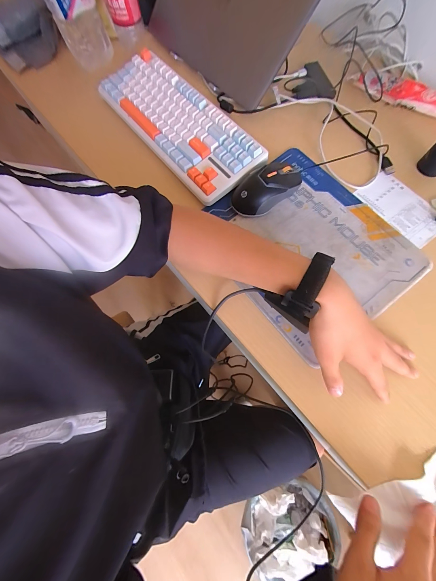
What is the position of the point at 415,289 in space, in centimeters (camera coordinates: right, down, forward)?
(28.4, -0.1, 33.2)

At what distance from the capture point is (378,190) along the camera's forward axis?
381 millimetres

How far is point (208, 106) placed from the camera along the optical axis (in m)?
0.407

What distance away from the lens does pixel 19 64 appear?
1.733 feet

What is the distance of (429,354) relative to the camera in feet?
1.020

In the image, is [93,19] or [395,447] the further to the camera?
[93,19]

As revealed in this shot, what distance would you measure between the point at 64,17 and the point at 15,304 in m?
0.633

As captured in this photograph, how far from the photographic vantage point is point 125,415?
22.9cm

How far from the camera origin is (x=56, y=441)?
0.185 metres

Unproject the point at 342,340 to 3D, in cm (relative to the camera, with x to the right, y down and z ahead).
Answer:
(12.6, 5.0, 23.3)

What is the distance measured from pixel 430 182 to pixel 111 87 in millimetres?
627

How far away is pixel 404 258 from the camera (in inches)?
13.45

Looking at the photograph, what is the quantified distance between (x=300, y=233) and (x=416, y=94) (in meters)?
0.352

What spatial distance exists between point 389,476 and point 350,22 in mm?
806

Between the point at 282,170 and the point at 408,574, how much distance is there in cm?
46.9

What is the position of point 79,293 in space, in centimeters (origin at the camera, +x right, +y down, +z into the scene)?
(-15.1, 0.4, 25.2)

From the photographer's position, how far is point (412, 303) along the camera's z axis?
327 millimetres

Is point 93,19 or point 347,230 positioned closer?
point 347,230

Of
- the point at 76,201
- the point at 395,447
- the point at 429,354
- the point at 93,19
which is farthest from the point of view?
the point at 93,19

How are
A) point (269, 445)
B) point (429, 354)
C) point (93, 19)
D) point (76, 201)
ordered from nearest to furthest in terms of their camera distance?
1. point (76, 201)
2. point (429, 354)
3. point (269, 445)
4. point (93, 19)

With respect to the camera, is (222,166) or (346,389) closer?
(346,389)

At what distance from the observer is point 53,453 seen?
0.184 meters

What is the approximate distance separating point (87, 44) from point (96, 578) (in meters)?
0.892
